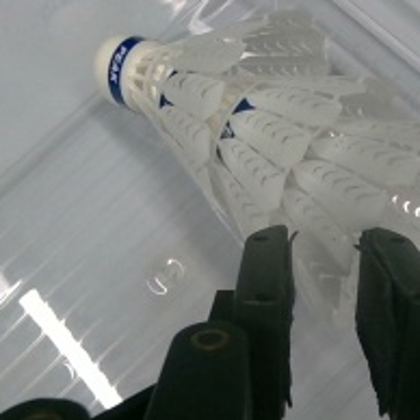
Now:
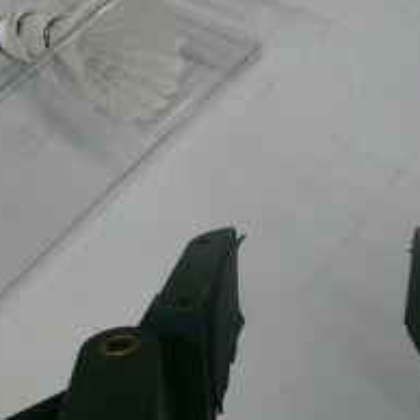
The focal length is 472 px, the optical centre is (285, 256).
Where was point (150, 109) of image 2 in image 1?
hidden
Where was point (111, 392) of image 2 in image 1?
on the gripper
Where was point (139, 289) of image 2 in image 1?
out of view
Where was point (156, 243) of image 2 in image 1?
out of view
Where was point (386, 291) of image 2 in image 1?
out of view
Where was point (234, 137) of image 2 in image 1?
out of view
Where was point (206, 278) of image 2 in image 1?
on the gripper
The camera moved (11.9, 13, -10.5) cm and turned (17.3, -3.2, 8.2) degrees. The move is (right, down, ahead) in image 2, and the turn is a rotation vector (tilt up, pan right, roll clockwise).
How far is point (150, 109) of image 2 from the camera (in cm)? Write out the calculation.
Same point in image 1: hidden, so can't triangulate
Depth by eye: about 26.4 cm
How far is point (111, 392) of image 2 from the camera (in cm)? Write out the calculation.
Same point in image 1: it moves with the camera, so can't triangulate
Depth by eye: about 6.2 cm
